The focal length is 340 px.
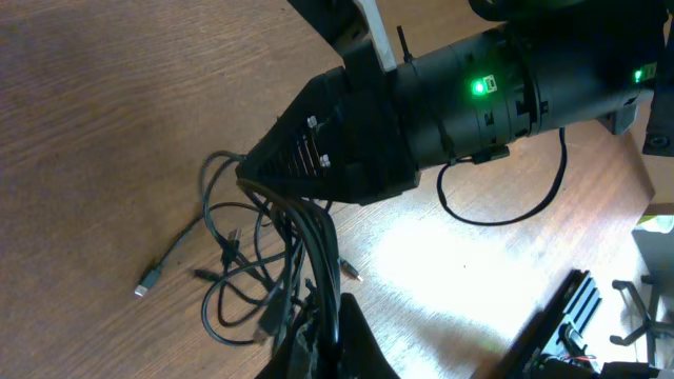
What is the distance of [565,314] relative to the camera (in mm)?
497

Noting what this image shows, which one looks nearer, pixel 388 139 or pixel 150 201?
pixel 388 139

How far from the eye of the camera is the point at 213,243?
1.025 ft

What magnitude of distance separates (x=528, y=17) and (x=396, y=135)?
77mm

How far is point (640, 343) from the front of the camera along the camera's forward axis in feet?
7.067

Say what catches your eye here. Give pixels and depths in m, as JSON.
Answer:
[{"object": "green light", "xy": [476, 86], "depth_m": 0.149}, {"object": "silver plug", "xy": [145, 283], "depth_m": 0.283}]

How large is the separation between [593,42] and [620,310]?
9.303ft

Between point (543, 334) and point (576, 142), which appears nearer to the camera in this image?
point (543, 334)

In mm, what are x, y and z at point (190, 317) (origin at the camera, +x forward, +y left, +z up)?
(297, 129, -111)

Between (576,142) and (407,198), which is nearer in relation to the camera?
(407,198)

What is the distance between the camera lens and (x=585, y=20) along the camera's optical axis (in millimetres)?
137

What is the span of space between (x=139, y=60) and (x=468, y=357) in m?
0.496

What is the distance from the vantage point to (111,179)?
0.282m

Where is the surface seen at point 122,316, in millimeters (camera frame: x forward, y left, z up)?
(274, 174, -102)

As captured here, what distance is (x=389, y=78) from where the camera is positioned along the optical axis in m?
0.154

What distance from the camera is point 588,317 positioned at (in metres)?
0.529

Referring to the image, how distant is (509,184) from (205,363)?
460 mm

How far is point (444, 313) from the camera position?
42.7 centimetres
